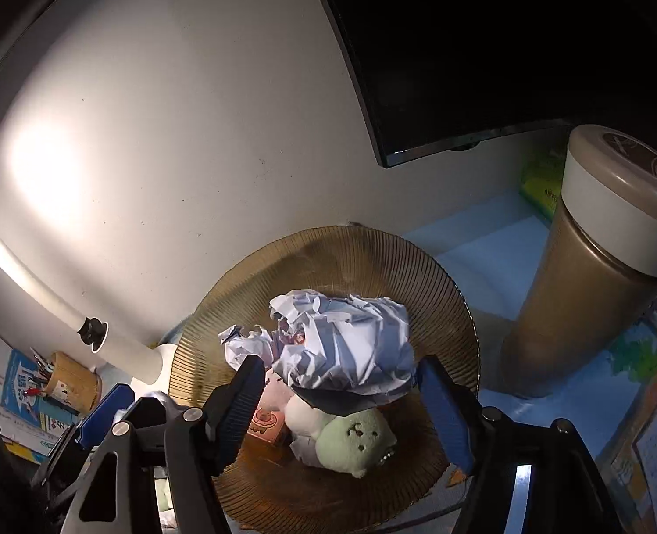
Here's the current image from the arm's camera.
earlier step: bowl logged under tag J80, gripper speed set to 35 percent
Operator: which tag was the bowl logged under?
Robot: tag J80
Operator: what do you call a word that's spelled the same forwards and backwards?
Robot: a palindrome
Operator: So how far away from us is the green plush toy at (358,438) in this picture (mm)?
Robot: Roughly 140 mm
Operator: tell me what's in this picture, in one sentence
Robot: a gripper is reaching over a ribbed amber bowl holding crumpled paper and small soft-looking toys, with a lamp, a large tumbler-like container and a dark screen around it.
Operator: How much distance separates the camera from the point at (185,150) (mm)?
Robot: Roughly 206 mm
Operator: Work out how far the small pink box at (266,421) is from the camera's viewpoint. Use mm.
Robot: Roughly 206 mm
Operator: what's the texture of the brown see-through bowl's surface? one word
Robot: ribbed
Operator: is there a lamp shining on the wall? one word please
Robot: yes
